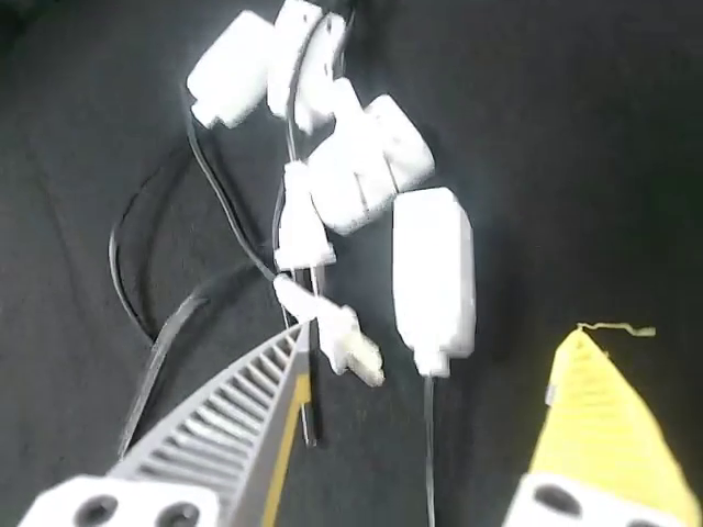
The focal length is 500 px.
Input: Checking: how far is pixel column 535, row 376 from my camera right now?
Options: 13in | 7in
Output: 7in
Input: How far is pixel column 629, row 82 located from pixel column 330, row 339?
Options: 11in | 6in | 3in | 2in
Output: 6in
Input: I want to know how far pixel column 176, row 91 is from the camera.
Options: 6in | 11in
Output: 11in
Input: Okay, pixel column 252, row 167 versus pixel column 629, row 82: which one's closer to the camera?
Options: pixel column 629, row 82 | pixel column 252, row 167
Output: pixel column 629, row 82
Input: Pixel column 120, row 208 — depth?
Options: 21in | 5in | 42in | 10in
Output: 10in
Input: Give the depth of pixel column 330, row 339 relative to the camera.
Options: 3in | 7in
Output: 7in
